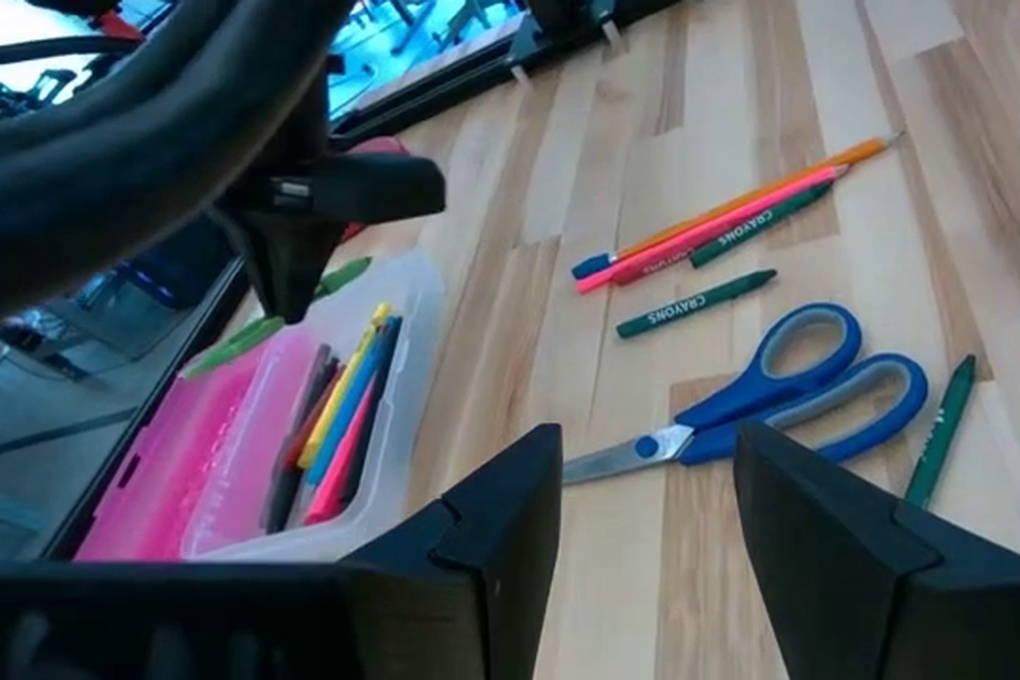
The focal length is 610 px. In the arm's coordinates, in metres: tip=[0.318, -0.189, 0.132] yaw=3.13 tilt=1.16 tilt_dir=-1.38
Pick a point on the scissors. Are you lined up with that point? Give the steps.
Scissors: at (781, 399)
Spot straight below the gripper: (801, 671)
Error right in the picture ≈ 0.017 m, ignoring height (the point only appears left of the landing spot because of the viewpoint)
Error up in the picture ≈ 0.102 m
Picture right, in the arm's axes = (cos(yaw), sin(yaw)) = (cos(3.13), sin(3.13)) = (-1.000, 0.012)
Picture up, in the arm's axes = (-sin(yaw), cos(yaw)) = (-0.012, -1.000)
Move = error right · picture right + error up · picture up = 0.017 · (-1.000, 0.012) + 0.102 · (-0.012, -1.000) = (-0.018, -0.102) m
Goal = tip + move = (0.318, -0.189) + (-0.018, -0.102) = (0.300, -0.291) m
Distance to move = √((-0.018)² + (-0.102)²) = 0.104 m
Lined up (within 0.02 m)? 0.104 ≥ 0.02, so no
